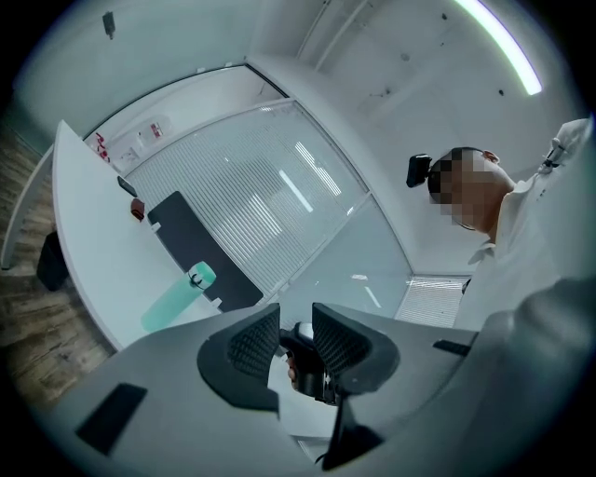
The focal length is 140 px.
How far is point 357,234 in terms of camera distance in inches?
47.04

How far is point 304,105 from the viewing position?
3.796 feet

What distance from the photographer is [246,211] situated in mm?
852

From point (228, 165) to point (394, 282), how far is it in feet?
6.28

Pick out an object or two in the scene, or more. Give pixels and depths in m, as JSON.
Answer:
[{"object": "bottle", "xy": [175, 301], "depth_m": 0.238}]

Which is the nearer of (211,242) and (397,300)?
(211,242)

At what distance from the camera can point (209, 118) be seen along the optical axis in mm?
802

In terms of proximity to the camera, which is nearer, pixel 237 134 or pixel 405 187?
pixel 237 134

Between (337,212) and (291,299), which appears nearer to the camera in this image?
(291,299)

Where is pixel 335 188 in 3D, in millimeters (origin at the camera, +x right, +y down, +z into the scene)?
(334, -414, 1175)

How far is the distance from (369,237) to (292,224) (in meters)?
0.78

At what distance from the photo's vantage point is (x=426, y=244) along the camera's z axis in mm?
1686

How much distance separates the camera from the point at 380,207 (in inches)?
54.03

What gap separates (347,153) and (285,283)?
1.36 meters

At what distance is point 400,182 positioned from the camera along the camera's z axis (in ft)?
5.31

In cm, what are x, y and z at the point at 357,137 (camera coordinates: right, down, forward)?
(71.4, -118.1, 141.1)

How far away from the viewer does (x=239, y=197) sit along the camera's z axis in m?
0.85

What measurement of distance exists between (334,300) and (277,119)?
1.61 m
